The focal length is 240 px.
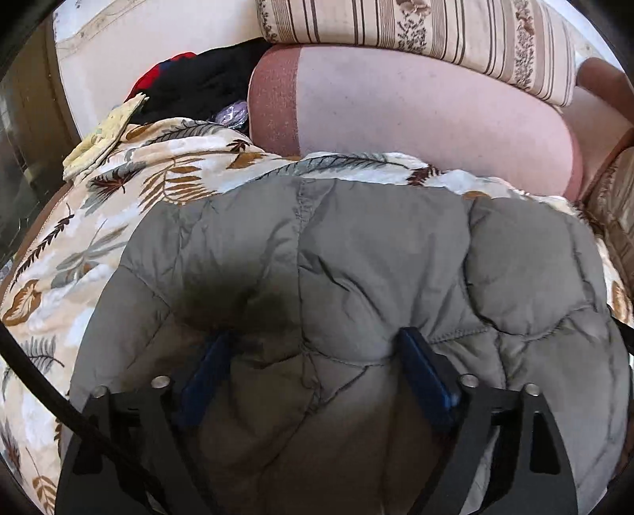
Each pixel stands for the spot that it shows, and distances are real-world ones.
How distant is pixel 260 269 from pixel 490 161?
464 millimetres

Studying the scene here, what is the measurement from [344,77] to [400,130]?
12.9cm

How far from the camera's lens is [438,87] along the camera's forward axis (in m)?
0.292

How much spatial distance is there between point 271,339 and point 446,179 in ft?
1.233

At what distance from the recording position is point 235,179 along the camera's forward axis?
0.320 m

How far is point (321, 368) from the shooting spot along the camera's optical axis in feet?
0.337

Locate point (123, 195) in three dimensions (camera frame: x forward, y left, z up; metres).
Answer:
(0.299, 0.319, 0.114)

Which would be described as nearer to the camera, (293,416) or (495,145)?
(293,416)

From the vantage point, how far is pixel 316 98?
32.8 centimetres

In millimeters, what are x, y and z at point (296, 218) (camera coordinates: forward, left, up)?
(123, 10, 24)

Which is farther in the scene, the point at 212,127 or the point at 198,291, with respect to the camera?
the point at 212,127

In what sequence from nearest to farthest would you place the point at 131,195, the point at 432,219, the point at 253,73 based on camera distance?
the point at 432,219 < the point at 131,195 < the point at 253,73

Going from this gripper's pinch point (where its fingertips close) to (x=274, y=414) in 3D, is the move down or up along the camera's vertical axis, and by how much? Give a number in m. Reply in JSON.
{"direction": "down", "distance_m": 0.029}

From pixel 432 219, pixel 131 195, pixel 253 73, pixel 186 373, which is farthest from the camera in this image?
pixel 253 73

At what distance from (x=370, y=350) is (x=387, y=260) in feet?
0.139

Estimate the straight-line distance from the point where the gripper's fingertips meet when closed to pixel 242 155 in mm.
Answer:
334

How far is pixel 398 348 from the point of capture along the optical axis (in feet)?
0.346

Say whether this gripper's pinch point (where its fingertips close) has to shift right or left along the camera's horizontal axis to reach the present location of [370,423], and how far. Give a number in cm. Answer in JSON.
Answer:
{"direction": "right", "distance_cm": 2.4}

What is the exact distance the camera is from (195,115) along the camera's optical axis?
0.383 m

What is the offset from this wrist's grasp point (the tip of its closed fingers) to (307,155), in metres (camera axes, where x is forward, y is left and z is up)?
(0.256, 0.013, 0.220)

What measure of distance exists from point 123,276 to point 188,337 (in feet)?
0.211

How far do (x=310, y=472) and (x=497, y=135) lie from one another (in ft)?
1.700

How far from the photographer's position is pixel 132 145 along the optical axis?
0.374m

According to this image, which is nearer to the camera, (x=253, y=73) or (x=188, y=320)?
(x=188, y=320)

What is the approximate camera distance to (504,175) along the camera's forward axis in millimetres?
353

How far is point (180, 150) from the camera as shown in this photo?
1.109ft

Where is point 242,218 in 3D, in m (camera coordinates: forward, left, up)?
(0.123, 0.039, 0.024)
